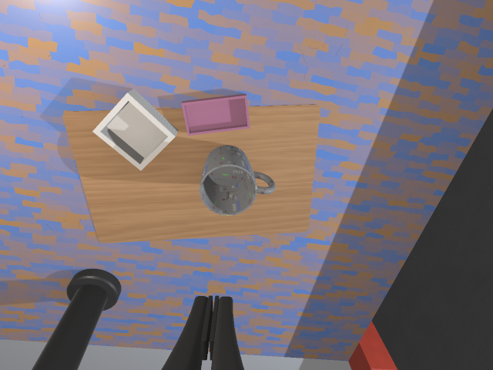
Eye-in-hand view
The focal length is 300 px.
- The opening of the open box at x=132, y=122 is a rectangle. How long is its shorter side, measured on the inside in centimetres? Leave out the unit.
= 6
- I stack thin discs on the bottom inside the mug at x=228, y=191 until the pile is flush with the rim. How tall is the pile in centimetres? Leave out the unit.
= 8
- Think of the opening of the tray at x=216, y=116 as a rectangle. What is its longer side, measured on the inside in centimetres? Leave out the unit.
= 8
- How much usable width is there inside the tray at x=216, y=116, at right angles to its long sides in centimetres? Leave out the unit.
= 4
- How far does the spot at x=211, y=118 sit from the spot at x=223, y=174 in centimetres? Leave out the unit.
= 9
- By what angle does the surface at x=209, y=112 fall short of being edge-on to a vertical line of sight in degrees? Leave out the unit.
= 90
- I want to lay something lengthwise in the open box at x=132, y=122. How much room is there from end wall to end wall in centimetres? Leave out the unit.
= 7
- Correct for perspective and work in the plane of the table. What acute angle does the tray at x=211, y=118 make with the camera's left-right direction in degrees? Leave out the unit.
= 6
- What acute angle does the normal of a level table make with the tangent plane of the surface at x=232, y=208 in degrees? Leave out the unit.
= 1
